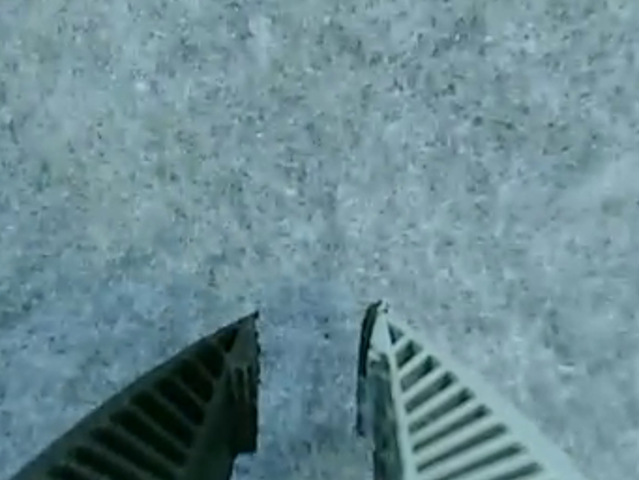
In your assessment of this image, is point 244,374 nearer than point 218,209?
Yes

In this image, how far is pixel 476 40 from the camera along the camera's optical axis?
0.17 metres

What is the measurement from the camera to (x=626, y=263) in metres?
0.16

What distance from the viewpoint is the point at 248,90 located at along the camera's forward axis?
18.0cm

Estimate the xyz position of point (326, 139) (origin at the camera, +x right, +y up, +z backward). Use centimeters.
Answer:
(0.2, 2.1, -17.6)

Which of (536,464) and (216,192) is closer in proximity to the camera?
(536,464)

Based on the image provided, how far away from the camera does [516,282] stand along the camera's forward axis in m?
0.17

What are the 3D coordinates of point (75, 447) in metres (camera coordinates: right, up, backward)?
(-0.029, -0.025, -0.102)

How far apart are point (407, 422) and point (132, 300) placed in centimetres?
8.7

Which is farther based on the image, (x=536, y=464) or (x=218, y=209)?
(x=218, y=209)

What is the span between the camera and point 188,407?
115 mm

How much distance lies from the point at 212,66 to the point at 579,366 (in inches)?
3.80

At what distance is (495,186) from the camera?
6.64 inches

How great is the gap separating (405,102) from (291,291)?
45mm

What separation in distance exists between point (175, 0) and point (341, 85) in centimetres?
4.2

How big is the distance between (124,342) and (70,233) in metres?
0.03

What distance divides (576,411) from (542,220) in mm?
36

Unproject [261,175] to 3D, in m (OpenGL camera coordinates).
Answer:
(-0.012, 0.014, -0.177)

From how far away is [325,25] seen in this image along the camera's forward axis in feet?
0.59

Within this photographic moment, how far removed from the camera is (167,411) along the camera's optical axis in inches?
4.40

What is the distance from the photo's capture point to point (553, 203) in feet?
0.55
